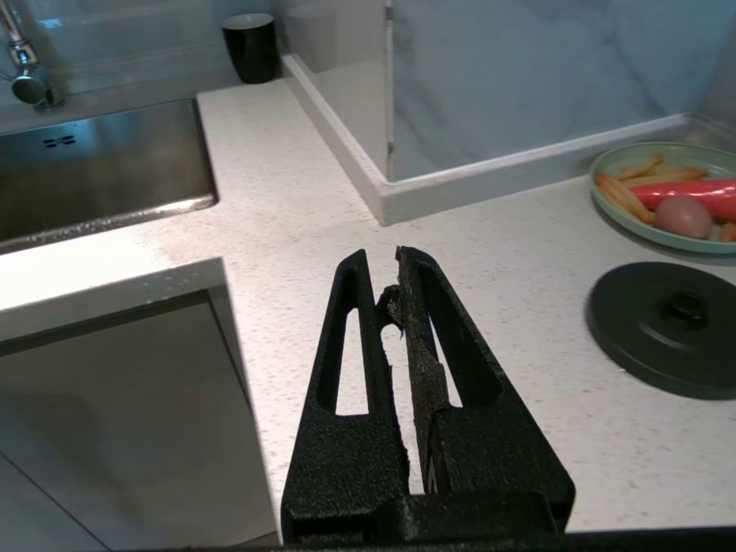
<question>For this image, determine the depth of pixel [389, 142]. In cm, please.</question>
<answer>50.0 centimetres.</answer>
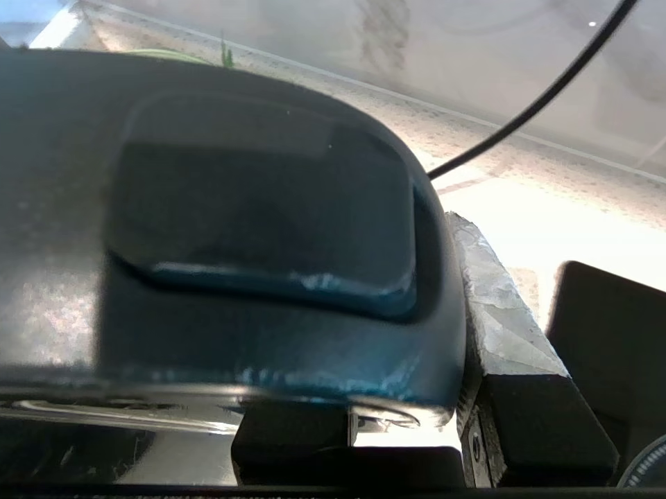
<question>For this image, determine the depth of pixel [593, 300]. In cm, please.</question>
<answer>34.0 centimetres.</answer>
